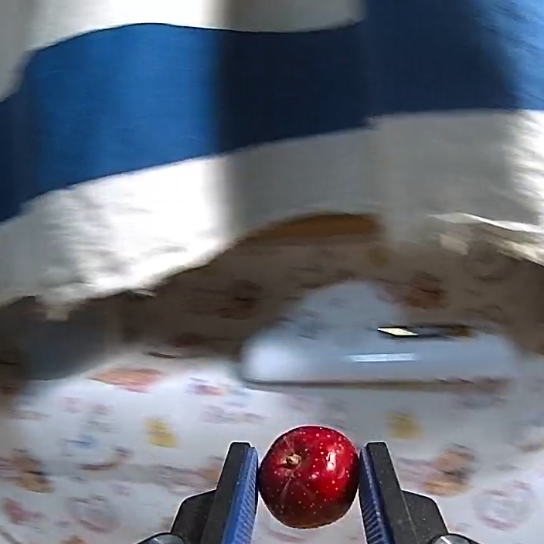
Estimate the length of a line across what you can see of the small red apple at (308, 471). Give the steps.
Actual size ≈ 2.6 cm
Opposite edges: (308, 426), (308, 528)
Apparent size = 528 − 426 = 102 px
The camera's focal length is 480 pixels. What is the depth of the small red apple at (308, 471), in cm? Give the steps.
Distance = focal length × actual size / apparent size = 480 × 2.6 / 102 = 12.2 cm
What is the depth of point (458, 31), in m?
0.14
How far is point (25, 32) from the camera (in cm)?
14.3
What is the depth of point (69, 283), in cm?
17.3
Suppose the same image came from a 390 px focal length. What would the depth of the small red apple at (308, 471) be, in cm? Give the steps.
Distance = focal length × actual size / apparent size = 390 × 2.6 / 102 = 9.9 cm
